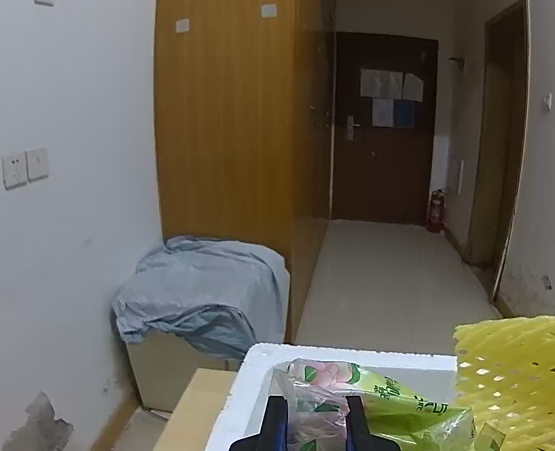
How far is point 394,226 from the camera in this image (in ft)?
12.760

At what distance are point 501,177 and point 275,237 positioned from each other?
202.2 centimetres

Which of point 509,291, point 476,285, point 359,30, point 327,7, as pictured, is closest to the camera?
point 509,291

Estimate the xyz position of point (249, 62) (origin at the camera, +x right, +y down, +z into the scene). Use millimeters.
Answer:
(-121, -657, 1430)

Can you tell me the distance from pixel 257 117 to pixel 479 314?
173.0cm

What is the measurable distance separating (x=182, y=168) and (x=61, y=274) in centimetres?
73.0

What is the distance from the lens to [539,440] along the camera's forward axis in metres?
0.107

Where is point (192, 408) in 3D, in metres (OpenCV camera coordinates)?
(-0.107, 0.216, 0.416)

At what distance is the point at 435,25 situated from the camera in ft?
11.007

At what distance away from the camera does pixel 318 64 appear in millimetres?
2297

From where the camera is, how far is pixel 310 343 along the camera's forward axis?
1.827 metres

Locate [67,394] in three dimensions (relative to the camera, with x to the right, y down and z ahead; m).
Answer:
(-0.682, 0.491, 0.991)

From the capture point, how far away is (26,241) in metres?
0.883

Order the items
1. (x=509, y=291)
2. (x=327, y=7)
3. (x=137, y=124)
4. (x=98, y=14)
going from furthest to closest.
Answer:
(x=327, y=7), (x=509, y=291), (x=137, y=124), (x=98, y=14)

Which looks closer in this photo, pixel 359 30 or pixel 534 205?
pixel 534 205

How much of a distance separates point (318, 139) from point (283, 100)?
1051mm

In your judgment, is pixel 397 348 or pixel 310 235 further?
pixel 310 235

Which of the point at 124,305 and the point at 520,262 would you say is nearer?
the point at 124,305

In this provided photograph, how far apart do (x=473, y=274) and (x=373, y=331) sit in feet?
4.221

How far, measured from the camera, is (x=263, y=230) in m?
1.608

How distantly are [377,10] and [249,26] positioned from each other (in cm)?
277.4

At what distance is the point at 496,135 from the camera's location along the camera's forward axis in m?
2.532

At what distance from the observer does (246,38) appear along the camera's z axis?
1.405 metres
